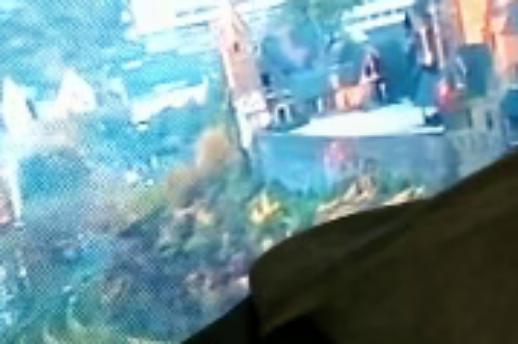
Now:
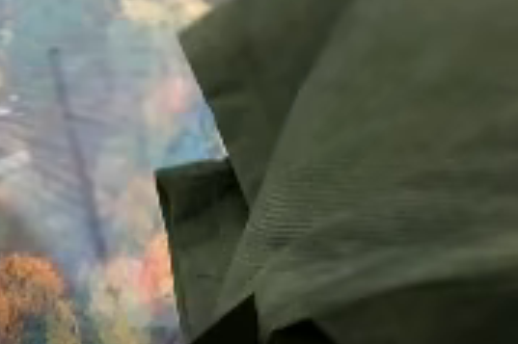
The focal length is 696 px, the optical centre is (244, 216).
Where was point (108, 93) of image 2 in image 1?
out of view
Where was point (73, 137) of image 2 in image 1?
out of view
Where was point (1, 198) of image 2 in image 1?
out of view
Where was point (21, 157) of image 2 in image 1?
out of view
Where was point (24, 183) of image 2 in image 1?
out of view
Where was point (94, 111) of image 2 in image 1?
out of view
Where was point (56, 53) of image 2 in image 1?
out of view
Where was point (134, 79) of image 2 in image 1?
out of view
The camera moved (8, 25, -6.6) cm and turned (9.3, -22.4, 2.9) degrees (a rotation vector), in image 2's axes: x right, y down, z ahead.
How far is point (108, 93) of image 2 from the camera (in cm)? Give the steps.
In image 1: out of view, so can't triangulate
Depth by eye ≈ 33.1 cm
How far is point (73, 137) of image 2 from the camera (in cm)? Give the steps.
In image 1: out of view, so can't triangulate
Depth by eye ≈ 33.7 cm
